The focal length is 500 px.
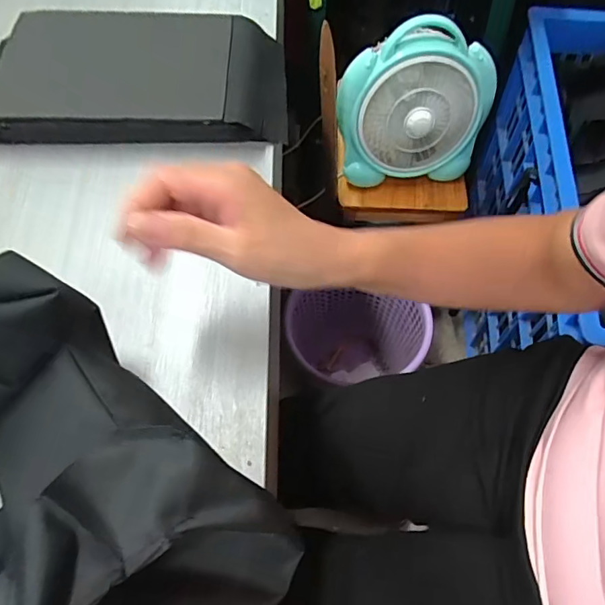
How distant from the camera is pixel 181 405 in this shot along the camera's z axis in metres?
0.376

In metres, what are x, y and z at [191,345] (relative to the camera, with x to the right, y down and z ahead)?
(-0.089, 0.036, 0.407)

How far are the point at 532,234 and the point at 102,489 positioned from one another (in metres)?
0.349

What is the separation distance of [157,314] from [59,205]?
15.7 cm

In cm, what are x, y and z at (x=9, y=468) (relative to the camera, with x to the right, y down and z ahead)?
(-17.6, 10.1, 30.4)

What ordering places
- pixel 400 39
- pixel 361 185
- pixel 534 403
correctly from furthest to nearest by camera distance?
1. pixel 361 185
2. pixel 400 39
3. pixel 534 403

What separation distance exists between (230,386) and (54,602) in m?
0.177

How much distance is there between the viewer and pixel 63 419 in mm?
304

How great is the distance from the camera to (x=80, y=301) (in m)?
0.334

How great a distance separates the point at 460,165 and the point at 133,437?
2.437 ft

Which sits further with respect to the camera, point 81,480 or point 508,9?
point 508,9

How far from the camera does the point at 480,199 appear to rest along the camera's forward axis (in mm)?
1104

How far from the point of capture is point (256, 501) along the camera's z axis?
0.292 metres

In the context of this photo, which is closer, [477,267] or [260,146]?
[477,267]

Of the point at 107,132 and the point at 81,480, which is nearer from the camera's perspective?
the point at 81,480

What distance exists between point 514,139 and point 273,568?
861 millimetres

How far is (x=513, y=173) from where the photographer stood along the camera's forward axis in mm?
910

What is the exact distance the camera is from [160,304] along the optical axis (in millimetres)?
424

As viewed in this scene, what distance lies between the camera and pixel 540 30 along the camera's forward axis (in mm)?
847

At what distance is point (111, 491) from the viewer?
0.902ft

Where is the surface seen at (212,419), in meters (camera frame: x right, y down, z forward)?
(-0.067, 0.089, 0.372)

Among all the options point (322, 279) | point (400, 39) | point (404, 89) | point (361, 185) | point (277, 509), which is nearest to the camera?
point (277, 509)

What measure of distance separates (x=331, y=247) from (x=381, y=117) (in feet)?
1.863
